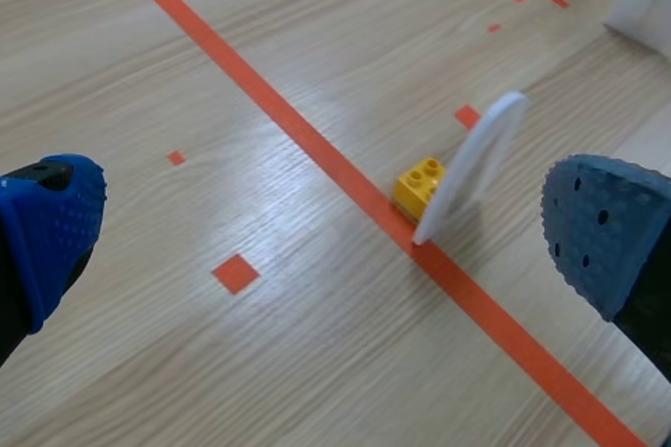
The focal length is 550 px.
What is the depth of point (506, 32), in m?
0.48
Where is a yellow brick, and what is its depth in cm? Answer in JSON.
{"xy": [421, 184], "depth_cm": 34.1}
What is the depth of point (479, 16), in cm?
48.8
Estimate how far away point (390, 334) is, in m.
0.30
